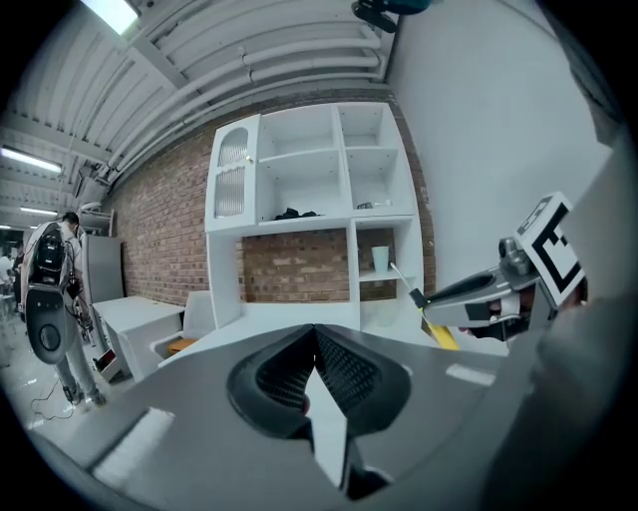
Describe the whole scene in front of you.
A white shelving unit with a glass-doored cabinet stands against a brick wall, with your dark gripper jaws in the foreground. A second gripper-like tool with a black-and-white marker is on the right, and a person wearing gear on their back stands on the left. White pipes run along the ceiling above.
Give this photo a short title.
Gripper facing a white shelving unit
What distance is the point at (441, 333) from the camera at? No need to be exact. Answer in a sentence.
In this image, the depth of the point at (441, 333) is roughly 14 cm.
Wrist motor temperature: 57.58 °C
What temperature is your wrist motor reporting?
My wrist motor is reporting 57.58 °C.
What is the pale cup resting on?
A shelf of the white unit
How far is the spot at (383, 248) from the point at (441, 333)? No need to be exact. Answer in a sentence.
A string stretched from the spot at (383, 248) to the point at (441, 333) would measure 55 cm.
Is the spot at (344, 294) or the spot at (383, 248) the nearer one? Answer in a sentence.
From the camera's viewpoint, the closer of the spot at (344, 294) and the spot at (383, 248) is the spot at (383, 248).
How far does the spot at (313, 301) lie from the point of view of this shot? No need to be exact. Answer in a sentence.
Along the camera's viewing axis, the spot at (313, 301) is 93 cm out.
